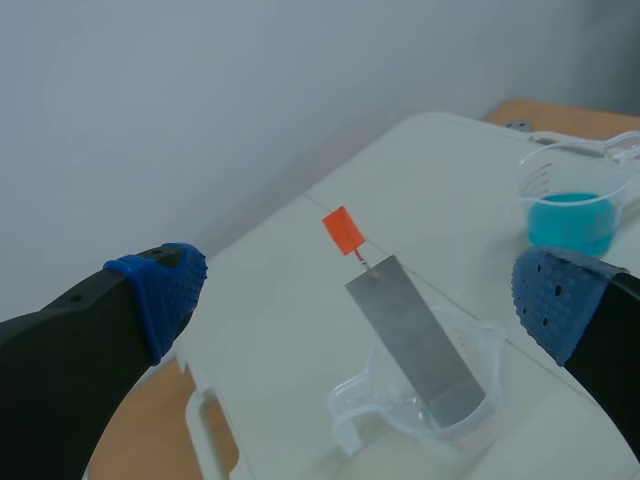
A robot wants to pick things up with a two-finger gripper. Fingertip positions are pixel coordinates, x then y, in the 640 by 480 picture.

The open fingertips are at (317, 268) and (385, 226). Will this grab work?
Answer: Yes

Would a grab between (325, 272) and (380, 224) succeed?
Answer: Yes

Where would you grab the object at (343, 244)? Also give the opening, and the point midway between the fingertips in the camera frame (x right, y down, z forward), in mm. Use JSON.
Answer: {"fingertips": [[328, 259], [373, 233]], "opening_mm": 42, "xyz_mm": [22, -1, 317]}

